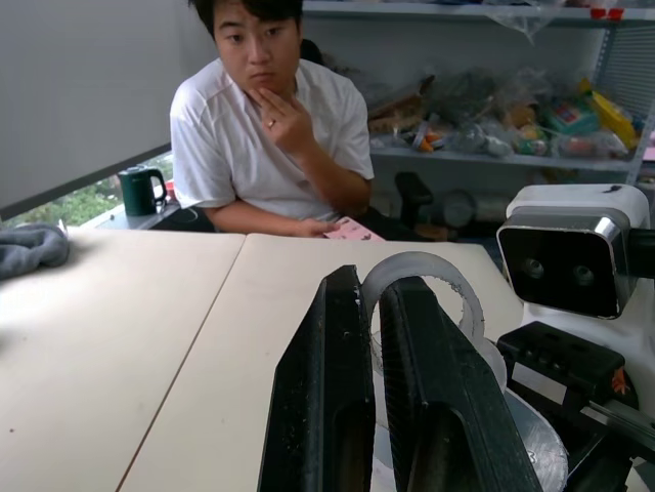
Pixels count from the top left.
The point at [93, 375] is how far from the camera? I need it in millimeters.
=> 371 mm
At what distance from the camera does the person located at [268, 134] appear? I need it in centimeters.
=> 85.4 cm
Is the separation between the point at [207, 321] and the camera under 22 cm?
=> No
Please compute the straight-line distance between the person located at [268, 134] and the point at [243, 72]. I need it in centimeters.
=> 13.2 cm
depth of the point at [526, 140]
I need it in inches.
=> 57.7 in
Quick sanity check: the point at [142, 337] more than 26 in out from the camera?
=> No
